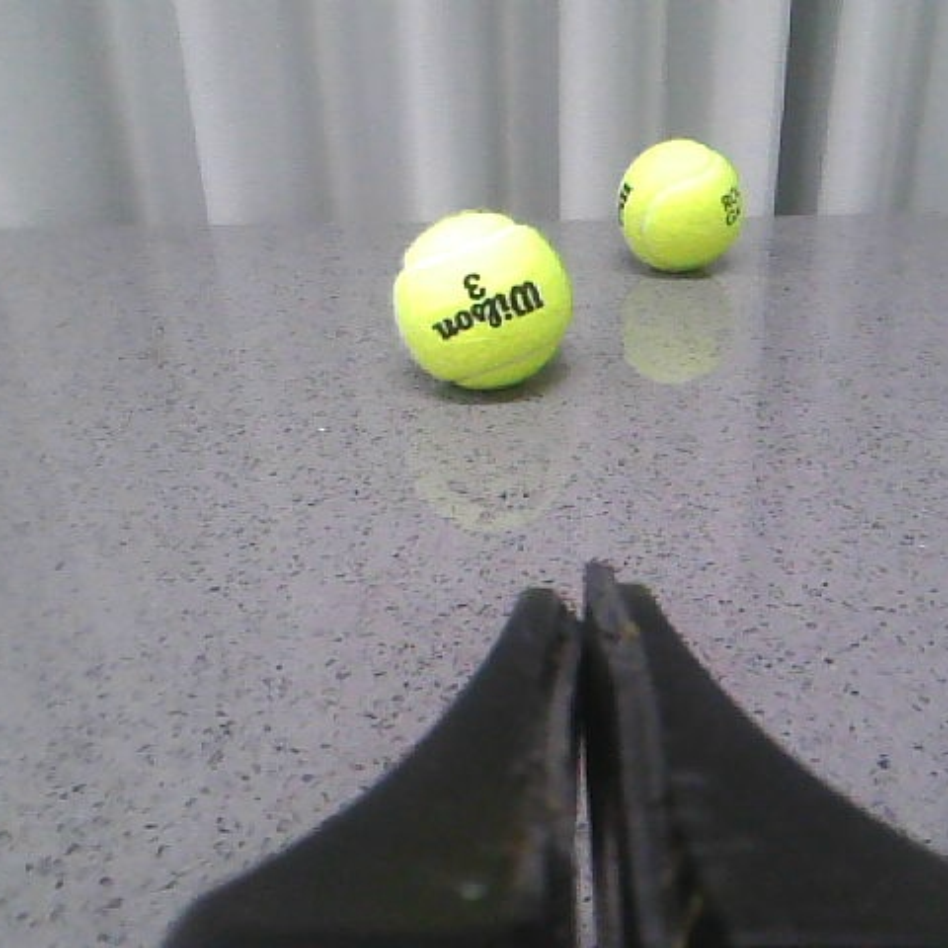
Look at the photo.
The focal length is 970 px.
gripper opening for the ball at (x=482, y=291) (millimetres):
65
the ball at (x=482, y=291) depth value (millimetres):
347
